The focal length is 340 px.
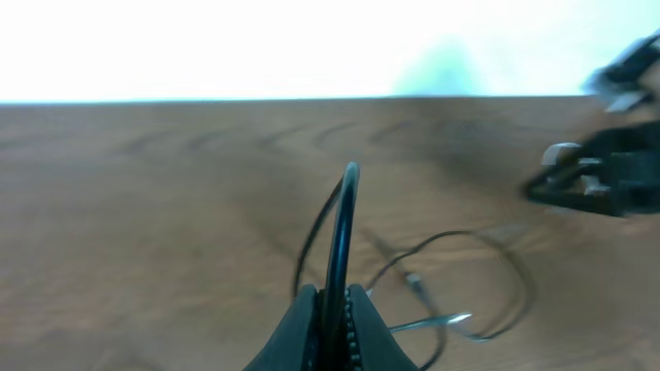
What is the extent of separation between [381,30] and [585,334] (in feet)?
1.823

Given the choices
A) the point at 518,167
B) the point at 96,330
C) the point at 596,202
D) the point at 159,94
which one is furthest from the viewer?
the point at 518,167

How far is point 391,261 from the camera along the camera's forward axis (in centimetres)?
48.7

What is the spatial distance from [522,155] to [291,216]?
47.4cm

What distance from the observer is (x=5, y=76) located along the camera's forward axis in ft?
1.553

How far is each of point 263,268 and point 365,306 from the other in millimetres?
391

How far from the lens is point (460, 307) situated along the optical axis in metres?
0.471

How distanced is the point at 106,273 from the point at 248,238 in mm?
173

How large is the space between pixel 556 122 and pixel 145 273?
0.828 meters

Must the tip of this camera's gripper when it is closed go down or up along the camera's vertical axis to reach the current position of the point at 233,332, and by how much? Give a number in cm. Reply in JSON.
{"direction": "down", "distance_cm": 14.2}

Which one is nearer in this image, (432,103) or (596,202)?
(596,202)

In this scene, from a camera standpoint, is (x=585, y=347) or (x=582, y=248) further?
(x=582, y=248)

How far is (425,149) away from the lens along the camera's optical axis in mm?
612

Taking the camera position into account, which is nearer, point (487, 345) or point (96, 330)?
point (96, 330)

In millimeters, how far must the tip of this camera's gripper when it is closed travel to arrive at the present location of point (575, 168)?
263

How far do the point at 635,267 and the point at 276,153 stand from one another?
2.098 feet

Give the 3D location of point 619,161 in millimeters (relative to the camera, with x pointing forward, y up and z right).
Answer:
(238, 18, 206)

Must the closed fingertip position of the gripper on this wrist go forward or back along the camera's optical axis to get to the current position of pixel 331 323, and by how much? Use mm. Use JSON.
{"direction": "back", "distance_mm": 18}

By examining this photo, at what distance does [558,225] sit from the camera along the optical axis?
0.582m

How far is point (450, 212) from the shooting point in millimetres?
551

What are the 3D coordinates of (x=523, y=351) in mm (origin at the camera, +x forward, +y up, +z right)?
(456, -229, 262)

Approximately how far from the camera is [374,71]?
0.610 meters

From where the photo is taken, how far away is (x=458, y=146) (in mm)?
632

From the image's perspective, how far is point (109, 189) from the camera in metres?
0.460

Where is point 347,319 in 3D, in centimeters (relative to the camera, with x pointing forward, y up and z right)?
(7.7, -3.1, 0.3)

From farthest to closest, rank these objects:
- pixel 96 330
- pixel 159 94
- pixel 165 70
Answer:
pixel 159 94 → pixel 165 70 → pixel 96 330

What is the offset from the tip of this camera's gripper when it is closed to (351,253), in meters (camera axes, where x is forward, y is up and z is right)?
(0.385, -0.062, 0.028)
